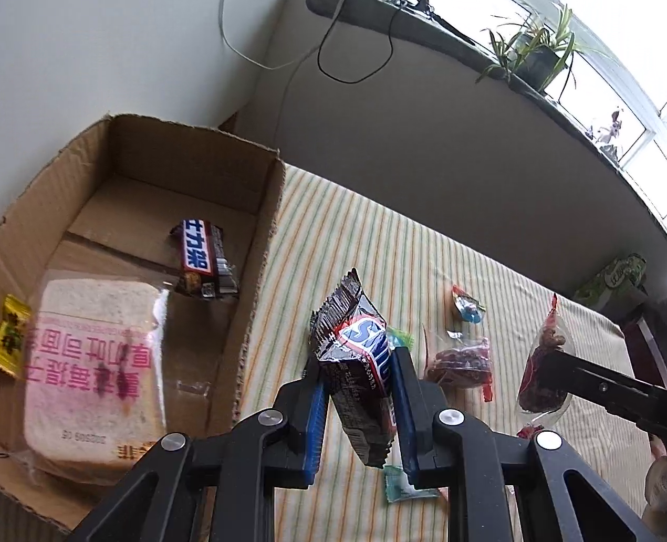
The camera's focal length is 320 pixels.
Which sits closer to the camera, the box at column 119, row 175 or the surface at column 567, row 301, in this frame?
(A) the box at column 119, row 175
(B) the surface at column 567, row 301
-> A
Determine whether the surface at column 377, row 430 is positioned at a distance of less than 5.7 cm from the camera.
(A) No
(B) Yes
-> A
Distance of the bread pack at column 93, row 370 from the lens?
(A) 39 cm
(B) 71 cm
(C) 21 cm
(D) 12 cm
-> D
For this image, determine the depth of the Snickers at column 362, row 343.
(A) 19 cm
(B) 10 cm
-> B
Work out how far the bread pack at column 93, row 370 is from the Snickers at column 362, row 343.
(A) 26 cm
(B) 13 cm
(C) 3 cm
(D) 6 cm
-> B
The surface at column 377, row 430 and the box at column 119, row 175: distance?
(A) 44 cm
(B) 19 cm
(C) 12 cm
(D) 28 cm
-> D
